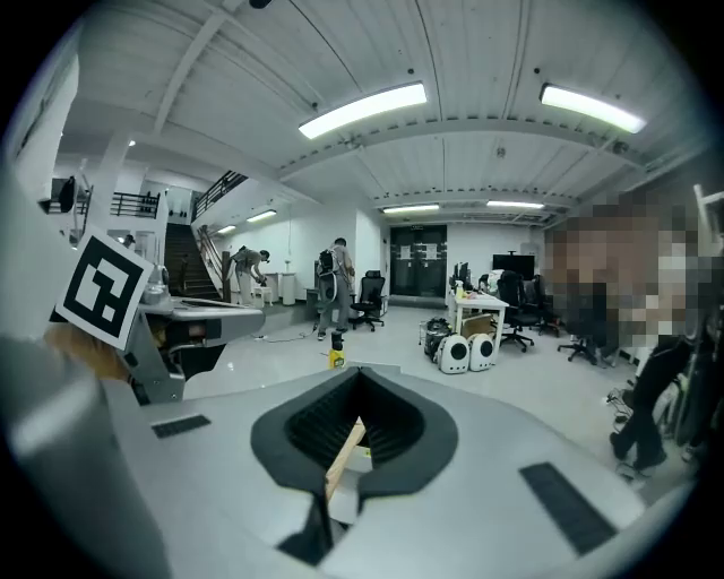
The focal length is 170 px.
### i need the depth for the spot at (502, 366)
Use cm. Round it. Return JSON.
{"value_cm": 156}

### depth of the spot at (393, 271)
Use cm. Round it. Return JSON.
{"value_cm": 501}

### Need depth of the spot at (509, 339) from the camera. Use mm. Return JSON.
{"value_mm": 2223}

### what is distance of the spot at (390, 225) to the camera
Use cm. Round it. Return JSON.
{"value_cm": 487}

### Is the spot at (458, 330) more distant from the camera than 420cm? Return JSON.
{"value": false}

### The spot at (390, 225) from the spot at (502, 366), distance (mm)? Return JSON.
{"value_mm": 4383}

